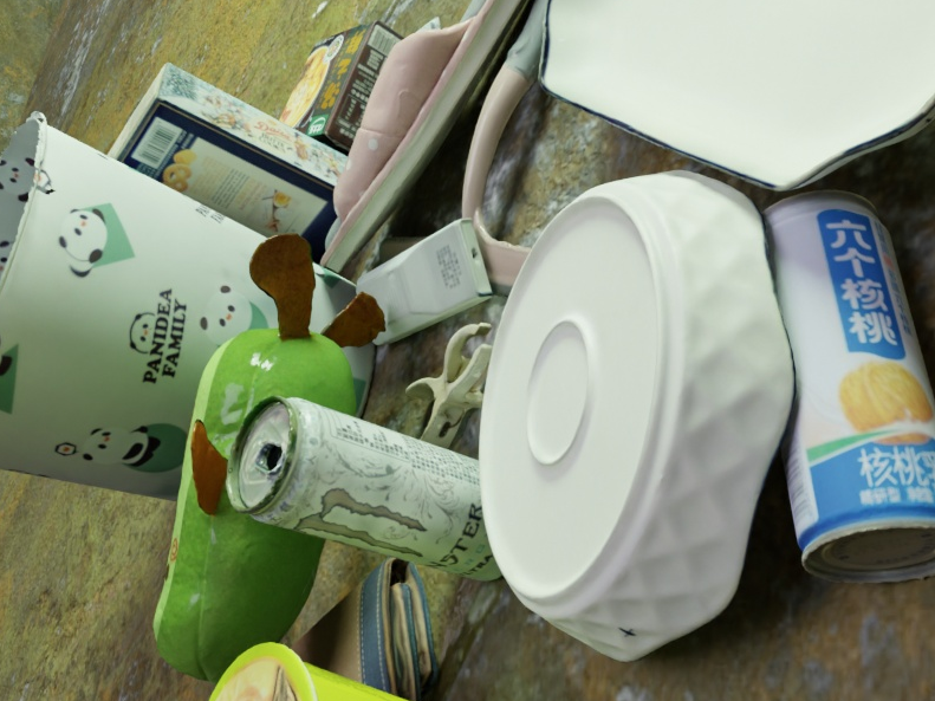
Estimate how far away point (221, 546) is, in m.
0.55
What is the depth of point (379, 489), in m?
0.49
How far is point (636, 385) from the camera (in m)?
0.43
